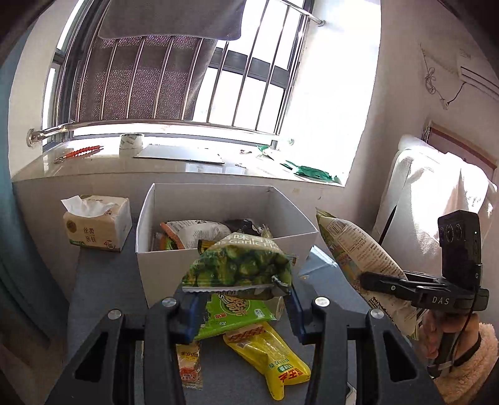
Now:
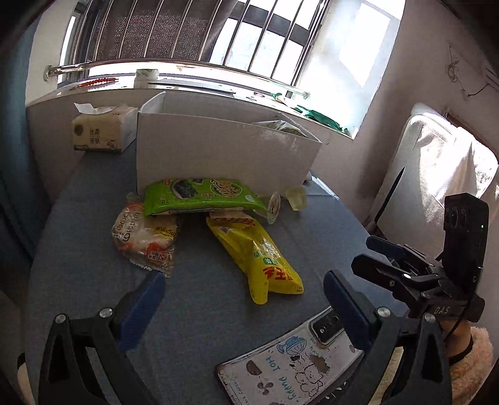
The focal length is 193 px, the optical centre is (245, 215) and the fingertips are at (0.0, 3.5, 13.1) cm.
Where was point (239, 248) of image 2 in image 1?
[256, 358]
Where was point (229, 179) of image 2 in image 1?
[235, 292]
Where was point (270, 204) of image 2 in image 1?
[278, 308]
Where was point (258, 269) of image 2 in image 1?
[274, 376]
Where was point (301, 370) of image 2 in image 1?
out of view
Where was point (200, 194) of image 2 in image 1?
[213, 315]
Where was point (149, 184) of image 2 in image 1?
[159, 302]
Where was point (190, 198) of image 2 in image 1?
[206, 324]
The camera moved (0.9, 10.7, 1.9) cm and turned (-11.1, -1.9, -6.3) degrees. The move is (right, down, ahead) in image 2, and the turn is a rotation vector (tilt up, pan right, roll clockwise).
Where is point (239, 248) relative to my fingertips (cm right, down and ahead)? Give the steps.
In image 1: (256, 358)
Lens distortion: too large to triangulate
Depth by eye ≈ 20.7 cm
Right of the camera = (x - centre x) * depth / focal length = (239 - 245) * 20.7 / 193 = -0.6 cm
Down from the camera = (y - centre y) * depth / focal length = (248 - 215) * 20.7 / 193 = 3.5 cm
Offset = (right, down, depth) - fingertips = (-0.6, 3.5, 20.7) - (0.0, 3.5, 13.1) = (-0.6, 0.0, 7.6) cm
Is that point where the fingertips would close? no
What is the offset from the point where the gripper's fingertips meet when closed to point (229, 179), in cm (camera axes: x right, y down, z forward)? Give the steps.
In image 1: (235, 292)
Lens distortion: small
With the camera's turn undone = (235, 292) rotated by (11.1, 1.9, 6.3) degrees = (236, 250)
Disparity in y = 250 - 179 = 71 px
Pixels from centre = 250 - 215 = 35 px
Depth = (focal length * move down - pixels from centre * move ahead) / disparity = (193 * 10.7 - 35 * 1.9) / 71 = (2065.1 - 66.5) / 71 = 1998.6 / 71 = 28.1 cm
Right of the camera ≈ -2.5 cm
Down from the camera ≈ -5.4 cm
Offset = (right, down, depth) - fingertips = (-2.5, -5.4, 28.1) - (0.0, 3.5, 13.1) = (-2.5, -8.9, 15.0) cm
Is that point where the fingertips would close? no
